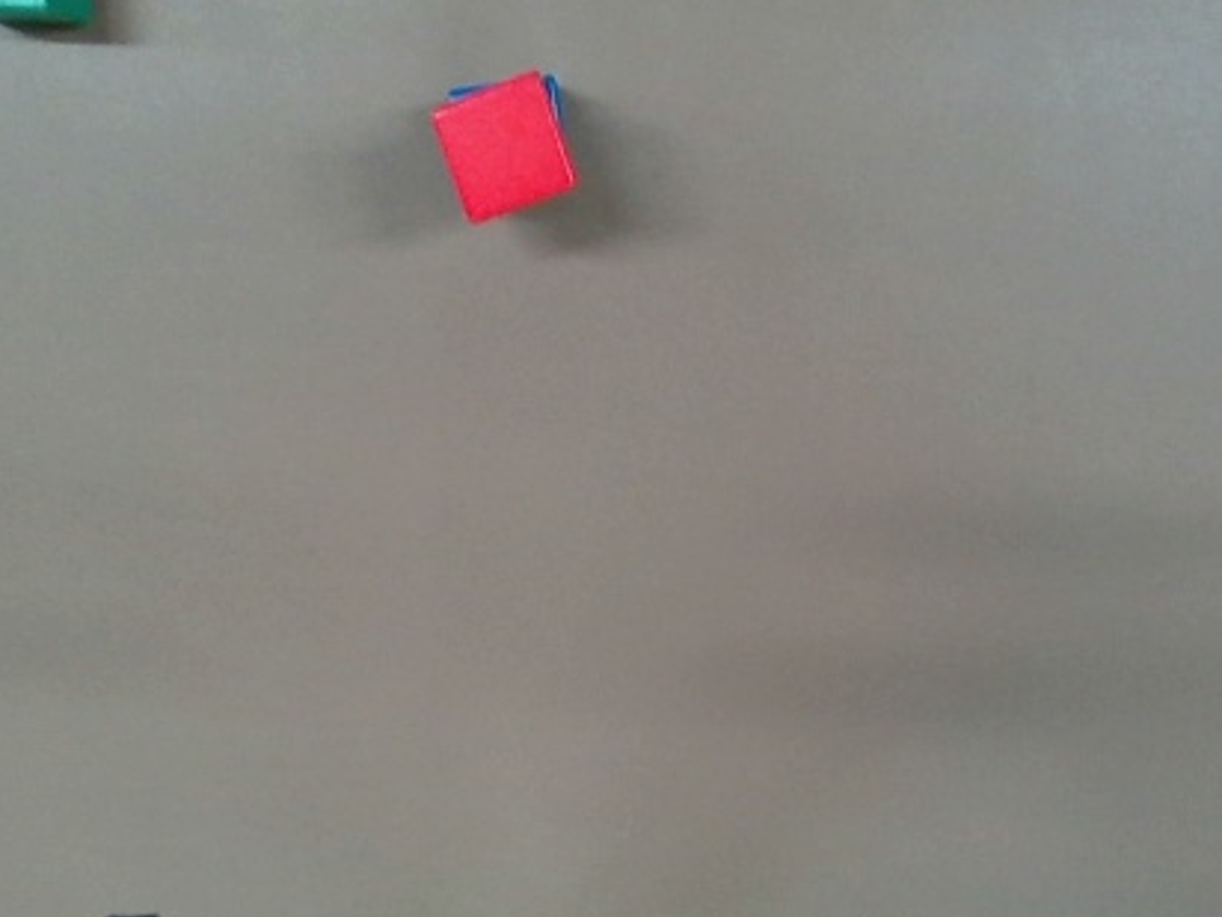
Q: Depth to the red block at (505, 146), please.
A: Roughly 19.1 inches.
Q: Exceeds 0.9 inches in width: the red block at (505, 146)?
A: Yes
